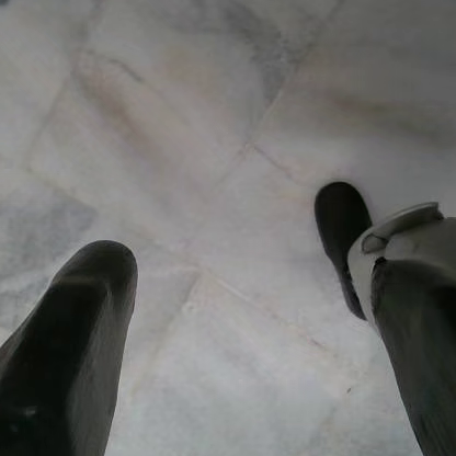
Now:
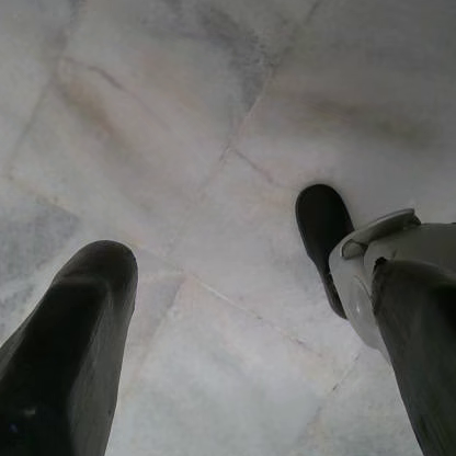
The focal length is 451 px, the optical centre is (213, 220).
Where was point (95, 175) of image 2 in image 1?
[113, 168]
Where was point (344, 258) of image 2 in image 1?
[364, 252]
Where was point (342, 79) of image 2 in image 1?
[365, 76]
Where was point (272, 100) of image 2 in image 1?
[293, 96]
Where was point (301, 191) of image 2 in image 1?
[321, 188]
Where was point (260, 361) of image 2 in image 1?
[274, 360]
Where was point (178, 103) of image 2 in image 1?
[198, 97]
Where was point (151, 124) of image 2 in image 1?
[171, 118]
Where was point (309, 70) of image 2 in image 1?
[332, 67]
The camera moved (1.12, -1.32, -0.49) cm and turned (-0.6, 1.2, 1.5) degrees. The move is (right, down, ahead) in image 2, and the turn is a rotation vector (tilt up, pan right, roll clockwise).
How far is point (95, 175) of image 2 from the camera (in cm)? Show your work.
In image 1: (113, 168)
Lens distortion: small
Corrected for the turn = (113, 168) rotated by (0.6, -1.2, -1.5) degrees = (102, 166)
Disparity in y = 166 - 175 = -9 px, too small to triangulate
Depth by eye ≈ 66.3 cm
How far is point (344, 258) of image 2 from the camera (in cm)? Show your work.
In image 1: (364, 252)
Lens distortion: small
Corrected for the turn = (364, 252) rotated by (0.6, -1.2, -1.5) degrees = (354, 243)
Disparity in y = 243 - 258 = -15 px
Pixels from centre = 243 - 220 = 23 px
Depth = (focal length × move down - pixels from centre × move ahead) / disparity = (451 × (-1.32) - 23 × (-0.49)) / (-15) = (-595.32 - (-11.27)) / (-15) = -584.05 / (-15) = 38.9 cm
